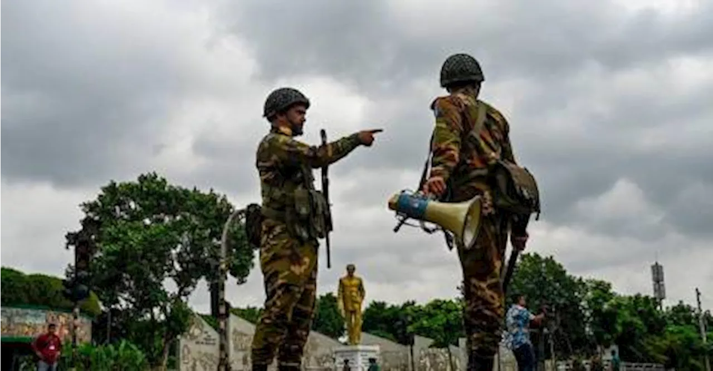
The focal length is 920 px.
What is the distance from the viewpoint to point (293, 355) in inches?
255

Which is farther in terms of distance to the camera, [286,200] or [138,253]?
[138,253]

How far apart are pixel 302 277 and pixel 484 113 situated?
1.71 meters

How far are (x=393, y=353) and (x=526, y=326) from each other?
17.8 meters

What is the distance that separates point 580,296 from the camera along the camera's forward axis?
2360 inches

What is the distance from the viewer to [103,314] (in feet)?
160

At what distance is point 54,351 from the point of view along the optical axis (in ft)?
55.6

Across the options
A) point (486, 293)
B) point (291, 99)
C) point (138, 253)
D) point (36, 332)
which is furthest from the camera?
point (138, 253)

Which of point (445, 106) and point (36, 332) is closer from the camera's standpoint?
point (445, 106)

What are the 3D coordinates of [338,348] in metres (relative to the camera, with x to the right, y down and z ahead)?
(-0.47, 4.38, 24.84)

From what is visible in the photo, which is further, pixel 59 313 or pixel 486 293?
pixel 59 313

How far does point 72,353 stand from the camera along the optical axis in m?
18.4

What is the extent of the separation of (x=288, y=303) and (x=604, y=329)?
170 ft

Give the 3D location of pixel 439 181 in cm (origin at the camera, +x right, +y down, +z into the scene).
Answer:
(49, -2, 544)

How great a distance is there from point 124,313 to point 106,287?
5.99 ft

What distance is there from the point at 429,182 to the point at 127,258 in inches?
1703

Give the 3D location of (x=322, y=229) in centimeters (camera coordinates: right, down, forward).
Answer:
(-25, 32, 666)

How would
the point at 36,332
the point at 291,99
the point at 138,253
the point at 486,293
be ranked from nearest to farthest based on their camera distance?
the point at 486,293, the point at 291,99, the point at 36,332, the point at 138,253

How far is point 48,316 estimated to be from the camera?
27516 mm

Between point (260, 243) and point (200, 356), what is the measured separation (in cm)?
1724

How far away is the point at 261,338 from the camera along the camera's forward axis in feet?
21.0

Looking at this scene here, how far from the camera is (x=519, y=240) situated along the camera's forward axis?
6195mm

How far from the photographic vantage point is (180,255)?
47906 mm
